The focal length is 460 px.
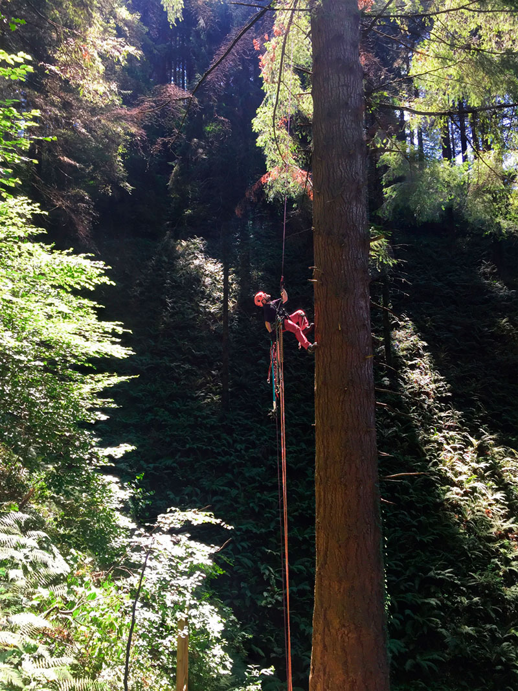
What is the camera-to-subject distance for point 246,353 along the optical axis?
1298cm

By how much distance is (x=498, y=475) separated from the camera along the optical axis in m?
8.44

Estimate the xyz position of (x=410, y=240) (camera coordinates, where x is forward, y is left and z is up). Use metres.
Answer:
(17.36, -5.71, 3.96)

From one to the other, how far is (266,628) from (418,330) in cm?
870

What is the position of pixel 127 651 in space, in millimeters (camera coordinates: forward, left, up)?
(2443, 697, -1628)

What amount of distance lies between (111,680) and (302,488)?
6.11 metres

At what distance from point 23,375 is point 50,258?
1484 millimetres

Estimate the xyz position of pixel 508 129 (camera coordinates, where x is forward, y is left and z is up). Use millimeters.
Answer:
(4934, -2679, 2321)

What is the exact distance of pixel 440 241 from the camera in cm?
1781

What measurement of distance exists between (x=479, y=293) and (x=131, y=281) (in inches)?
443

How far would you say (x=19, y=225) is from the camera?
17.5 feet

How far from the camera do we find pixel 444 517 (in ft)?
25.3

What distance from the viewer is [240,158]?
1120 centimetres

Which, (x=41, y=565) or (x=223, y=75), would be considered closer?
(x=41, y=565)

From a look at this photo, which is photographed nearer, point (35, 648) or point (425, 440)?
point (35, 648)

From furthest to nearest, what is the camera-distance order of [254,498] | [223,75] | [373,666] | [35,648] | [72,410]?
1. [223,75]
2. [254,498]
3. [72,410]
4. [373,666]
5. [35,648]

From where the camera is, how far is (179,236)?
699 inches

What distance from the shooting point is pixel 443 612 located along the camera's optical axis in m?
6.38

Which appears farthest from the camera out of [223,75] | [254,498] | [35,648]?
[223,75]

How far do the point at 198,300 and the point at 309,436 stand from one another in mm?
6531

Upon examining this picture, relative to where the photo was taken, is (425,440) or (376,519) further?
(425,440)

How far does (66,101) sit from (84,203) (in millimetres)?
2814

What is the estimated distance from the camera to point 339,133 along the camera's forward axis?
359cm
